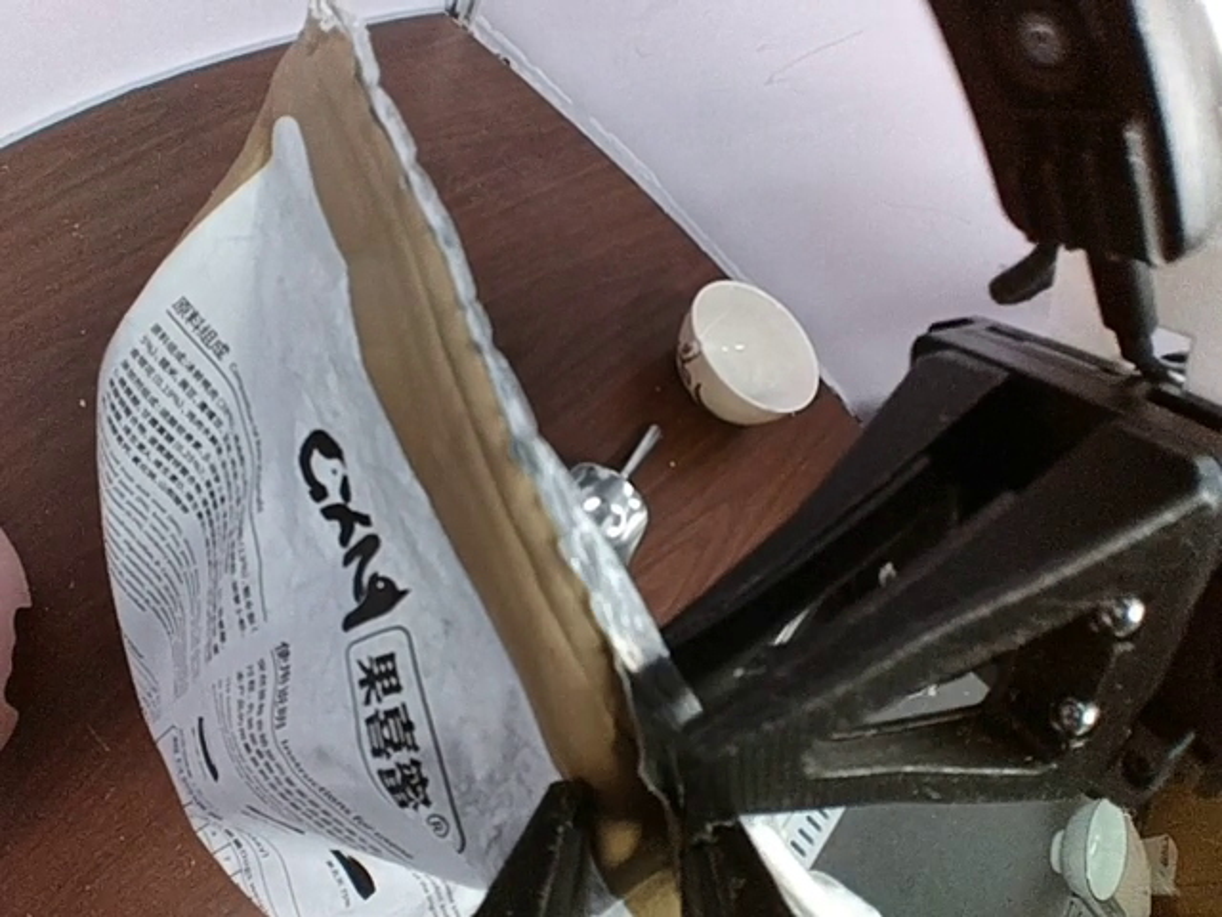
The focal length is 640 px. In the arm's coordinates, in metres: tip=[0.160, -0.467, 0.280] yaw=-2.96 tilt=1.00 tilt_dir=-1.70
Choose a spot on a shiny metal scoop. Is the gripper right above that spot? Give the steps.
Shiny metal scoop: pixel (613, 501)
Going straight down, the gripper lands at: (634, 810)
Error right in the image ≈ 0.090 m, ignoring height (the point only appears left of the landing spot because of the viewpoint)
Error up in the image ≈ 0.171 m
Image right, in the arm's axes = (cos(yaw), sin(yaw)) = (cos(-2.96), sin(-2.96)) = (-0.984, -0.181)
Image up, in the arm's axes = (-sin(yaw), cos(yaw)) = (0.181, -0.984)
Move = error right · image right + error up · image up = 0.090 · (-0.984, -0.181) + 0.171 · (0.181, -0.984) = (-0.058, -0.185) m
Target = tip + move = (0.160, -0.467) + (-0.058, -0.185) = (0.102, -0.652) m
Length of the move = √((-0.058)² + (-0.185)²) = 0.194 m
Lined up (within 0.02 m)? 0.194 ≥ 0.02, so no
